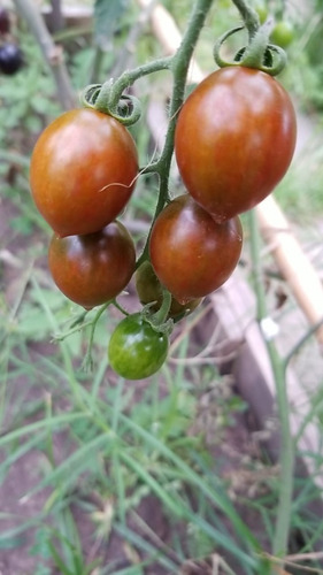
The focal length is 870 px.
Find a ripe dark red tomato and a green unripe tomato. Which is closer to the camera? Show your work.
Ripe dark red tomato: pixel (235, 139), depth ≈ 23.4 cm
Green unripe tomato: pixel (137, 349), depth ≈ 30.9 cm
Compare the depths: 23.4 < 30.9
Closer: ripe dark red tomato
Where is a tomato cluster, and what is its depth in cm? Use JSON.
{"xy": [184, 230], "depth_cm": 26.0}
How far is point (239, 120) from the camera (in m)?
0.23
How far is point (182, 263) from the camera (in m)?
0.26
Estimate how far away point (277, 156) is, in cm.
23.9
